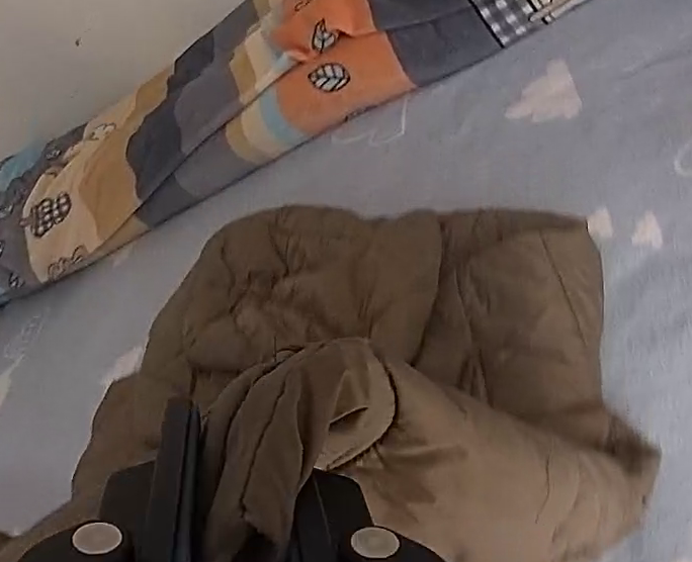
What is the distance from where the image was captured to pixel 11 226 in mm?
962

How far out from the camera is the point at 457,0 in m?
0.65

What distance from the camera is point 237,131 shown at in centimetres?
80.5

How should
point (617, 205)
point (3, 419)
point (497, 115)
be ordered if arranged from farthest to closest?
point (3, 419)
point (497, 115)
point (617, 205)

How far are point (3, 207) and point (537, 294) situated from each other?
0.96m

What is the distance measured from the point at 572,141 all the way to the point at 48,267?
2.769ft

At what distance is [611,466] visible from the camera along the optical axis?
274 millimetres

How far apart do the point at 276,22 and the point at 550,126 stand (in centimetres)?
42.8

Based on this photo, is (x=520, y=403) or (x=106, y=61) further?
(x=106, y=61)

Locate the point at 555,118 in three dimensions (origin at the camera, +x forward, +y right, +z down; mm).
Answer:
(565, 208, -152)

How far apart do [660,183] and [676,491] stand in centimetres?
24.1

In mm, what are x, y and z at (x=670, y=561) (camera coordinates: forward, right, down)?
(278, 181, 148)

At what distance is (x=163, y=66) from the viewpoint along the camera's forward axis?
4.036 ft

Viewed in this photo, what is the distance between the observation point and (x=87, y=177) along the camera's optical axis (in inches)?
36.97

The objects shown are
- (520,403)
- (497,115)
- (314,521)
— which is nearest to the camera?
(314,521)

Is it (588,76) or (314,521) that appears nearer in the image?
(314,521)

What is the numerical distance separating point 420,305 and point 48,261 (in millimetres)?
780

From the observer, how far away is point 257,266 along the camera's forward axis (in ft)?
1.69

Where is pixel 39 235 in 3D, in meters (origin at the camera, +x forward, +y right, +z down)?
(0.953, -0.510, -0.076)

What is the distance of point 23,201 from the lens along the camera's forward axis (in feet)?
3.22

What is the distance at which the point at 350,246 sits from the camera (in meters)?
0.47

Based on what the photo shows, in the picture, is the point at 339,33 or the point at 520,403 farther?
the point at 339,33

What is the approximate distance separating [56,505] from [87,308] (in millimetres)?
369
